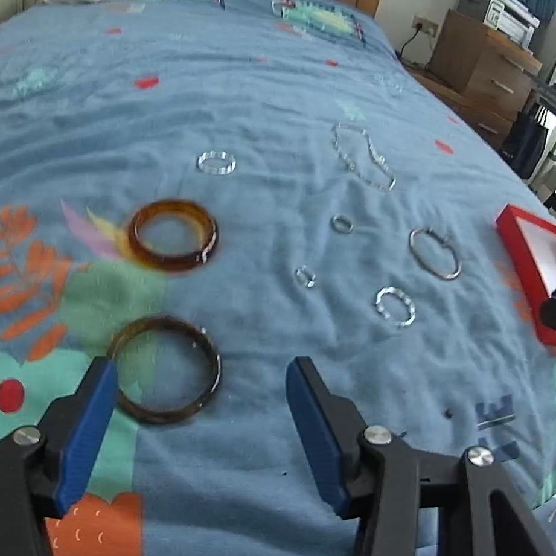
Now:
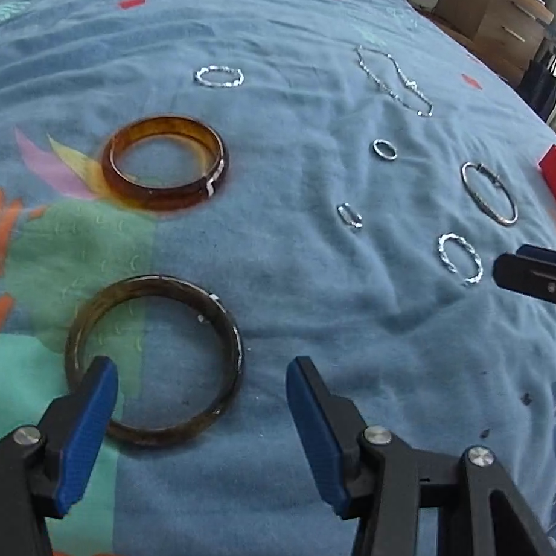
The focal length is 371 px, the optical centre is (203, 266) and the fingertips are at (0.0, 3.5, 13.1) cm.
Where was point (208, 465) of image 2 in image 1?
[196, 437]
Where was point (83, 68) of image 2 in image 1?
[109, 150]
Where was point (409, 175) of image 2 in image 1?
[360, 243]
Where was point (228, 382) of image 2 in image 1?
[211, 385]
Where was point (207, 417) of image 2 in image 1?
[195, 406]
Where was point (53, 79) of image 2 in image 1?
[88, 160]
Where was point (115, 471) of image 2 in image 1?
[135, 436]
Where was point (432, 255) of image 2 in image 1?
[370, 305]
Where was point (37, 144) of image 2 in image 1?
[79, 215]
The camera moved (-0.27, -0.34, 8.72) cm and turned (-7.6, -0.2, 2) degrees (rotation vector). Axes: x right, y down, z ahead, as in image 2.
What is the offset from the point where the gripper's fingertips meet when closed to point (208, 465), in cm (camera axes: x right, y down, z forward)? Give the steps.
In image 1: (196, 437)
Lens distortion: large, but it has little effect on this depth
Corrected for the turn = (196, 437) rotated by (7.6, 0.2, -2) degrees = (202, 381)
Parallax in y = 381 - 465 = -84 px
Pixels from centre = 381 - 266 = 115 px
Depth = (focal length * move down - pixels from centre * move ahead) / parallax = (371 * (-0.34) - 115 * 8.72) / (-84) = (-126.14 - 1002.8) / (-84) = -1128.94 / (-84) = 13.4 cm
Right of the camera ≈ 0.2 cm
Down from the camera ≈ 7.9 cm
From the fingertips = (right, down, depth) - fingertips = (0.2, 7.9, 13.4) - (0.0, 3.5, 13.1) = (0.2, 4.4, 0.3) cm
Between the fingers? no
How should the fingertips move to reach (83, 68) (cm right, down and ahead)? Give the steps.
In image 1: (109, 150)
Lens distortion: too large to triangulate
Depth by eye ≈ 25.7 cm
Right of the camera ≈ -9.7 cm
Down from the camera ≈ -16.0 cm
From the fingertips = (right, down, depth) - fingertips = (-9.7, -16.0, 25.7) - (0.0, 3.5, 13.1) = (-9.7, -19.5, 12.6) cm
Between the fingers? no
